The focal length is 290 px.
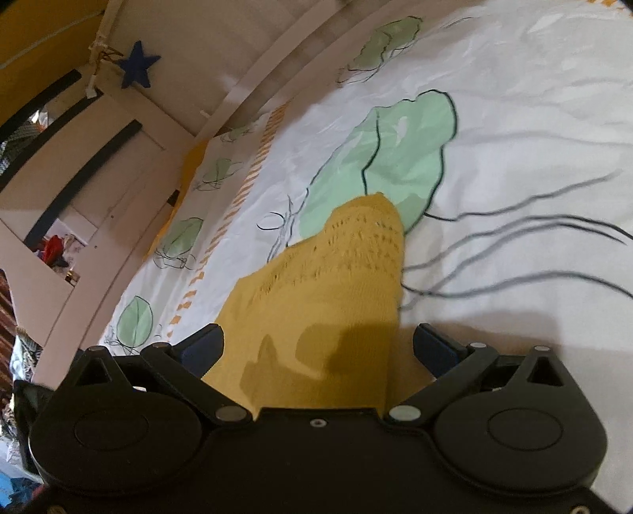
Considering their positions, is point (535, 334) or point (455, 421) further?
point (535, 334)

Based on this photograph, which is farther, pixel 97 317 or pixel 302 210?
pixel 97 317

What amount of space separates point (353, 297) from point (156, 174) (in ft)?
3.933

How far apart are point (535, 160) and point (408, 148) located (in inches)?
5.13

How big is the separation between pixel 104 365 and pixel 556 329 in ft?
0.500

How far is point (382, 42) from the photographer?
556 millimetres

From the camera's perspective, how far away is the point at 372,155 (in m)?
0.284

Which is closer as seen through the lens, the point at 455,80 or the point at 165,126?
the point at 455,80

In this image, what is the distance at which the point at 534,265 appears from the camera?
4.04 inches

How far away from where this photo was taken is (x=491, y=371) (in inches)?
2.96

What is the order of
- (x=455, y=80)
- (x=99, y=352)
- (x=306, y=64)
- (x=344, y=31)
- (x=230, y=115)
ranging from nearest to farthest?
(x=99, y=352) < (x=455, y=80) < (x=344, y=31) < (x=306, y=64) < (x=230, y=115)

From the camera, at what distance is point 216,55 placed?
0.876 m

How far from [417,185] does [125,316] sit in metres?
0.719

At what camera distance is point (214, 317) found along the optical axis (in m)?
0.363

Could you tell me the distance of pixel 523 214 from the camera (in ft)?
0.389

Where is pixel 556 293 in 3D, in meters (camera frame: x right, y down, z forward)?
(0.093, 0.013, 0.088)

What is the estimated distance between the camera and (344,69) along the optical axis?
64.7 centimetres

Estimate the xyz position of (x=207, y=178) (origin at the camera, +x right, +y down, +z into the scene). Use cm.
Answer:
(-34.8, -25.2, 84.9)

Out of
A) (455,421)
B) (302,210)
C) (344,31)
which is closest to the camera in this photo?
(455,421)

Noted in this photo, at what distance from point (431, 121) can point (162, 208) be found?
108.1cm

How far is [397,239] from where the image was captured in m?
0.170

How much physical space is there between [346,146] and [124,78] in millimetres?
1281

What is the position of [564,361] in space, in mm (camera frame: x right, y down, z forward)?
(86, 36, 72)
